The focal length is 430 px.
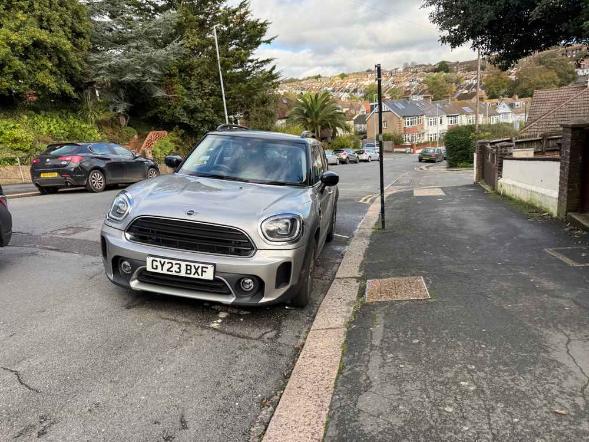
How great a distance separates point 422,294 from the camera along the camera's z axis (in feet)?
14.5

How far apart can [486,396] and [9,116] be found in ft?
83.7

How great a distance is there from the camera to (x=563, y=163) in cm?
770

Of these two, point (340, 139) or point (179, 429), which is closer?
point (179, 429)

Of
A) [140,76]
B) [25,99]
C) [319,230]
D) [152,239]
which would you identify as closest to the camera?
[152,239]

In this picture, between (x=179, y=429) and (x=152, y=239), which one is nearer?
(x=179, y=429)

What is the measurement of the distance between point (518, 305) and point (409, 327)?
1172mm

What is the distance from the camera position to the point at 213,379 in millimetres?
2887

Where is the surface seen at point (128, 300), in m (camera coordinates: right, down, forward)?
(-1.57, 0.75, 4.11)

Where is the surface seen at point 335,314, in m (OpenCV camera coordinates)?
(0.38, 0.88, 4.07)

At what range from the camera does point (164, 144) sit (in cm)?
2880

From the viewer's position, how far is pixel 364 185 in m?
18.3

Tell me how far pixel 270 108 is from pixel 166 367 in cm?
4012

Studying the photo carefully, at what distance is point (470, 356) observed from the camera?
10.2ft

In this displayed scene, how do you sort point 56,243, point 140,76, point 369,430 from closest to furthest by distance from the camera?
point 369,430 → point 56,243 → point 140,76

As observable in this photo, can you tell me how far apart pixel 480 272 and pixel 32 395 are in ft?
14.8

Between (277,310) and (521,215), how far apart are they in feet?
21.1

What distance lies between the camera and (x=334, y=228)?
7664mm

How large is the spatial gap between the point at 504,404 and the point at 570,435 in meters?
0.35

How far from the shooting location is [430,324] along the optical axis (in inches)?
145

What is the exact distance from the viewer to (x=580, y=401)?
2555mm

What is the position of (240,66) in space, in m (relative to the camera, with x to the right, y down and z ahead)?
(-4.52, -12.83, 36.03)

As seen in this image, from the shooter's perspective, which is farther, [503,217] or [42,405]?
[503,217]
